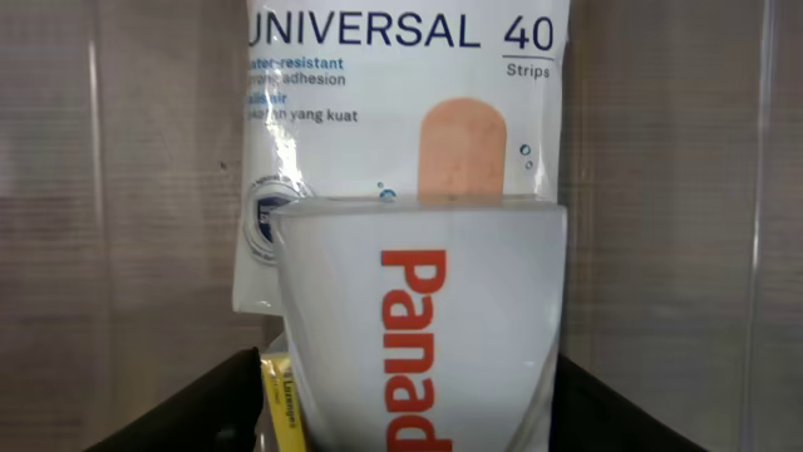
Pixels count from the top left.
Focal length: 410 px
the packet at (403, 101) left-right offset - Right 0.1 cm.
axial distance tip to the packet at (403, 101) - 1.9 cm.
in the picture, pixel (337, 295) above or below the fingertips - Above.
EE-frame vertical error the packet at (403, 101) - Up 5.8 cm.
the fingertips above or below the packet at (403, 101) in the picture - Below.
